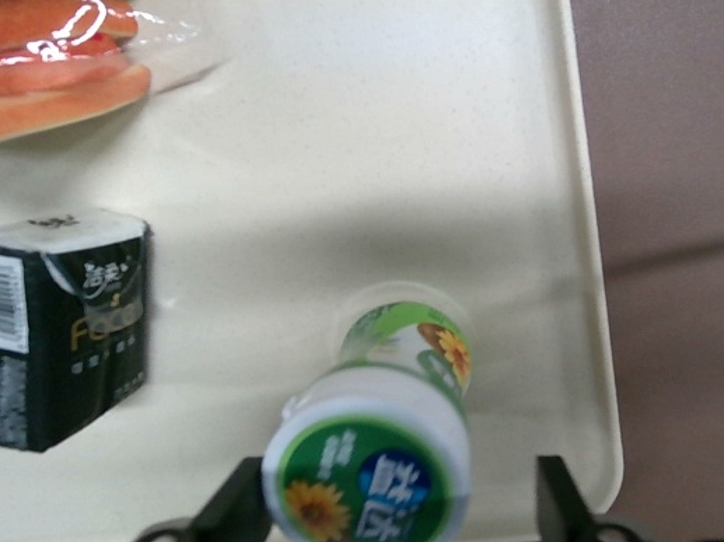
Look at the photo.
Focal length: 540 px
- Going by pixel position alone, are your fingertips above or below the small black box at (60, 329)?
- below
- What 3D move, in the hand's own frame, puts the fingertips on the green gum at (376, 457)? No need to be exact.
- 6 millimeters left, 14 millimeters up and 22 millimeters back
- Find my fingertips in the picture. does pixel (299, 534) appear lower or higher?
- lower
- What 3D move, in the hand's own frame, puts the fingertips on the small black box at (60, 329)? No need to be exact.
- 115 millimeters left, 35 millimeters up and 24 millimeters forward
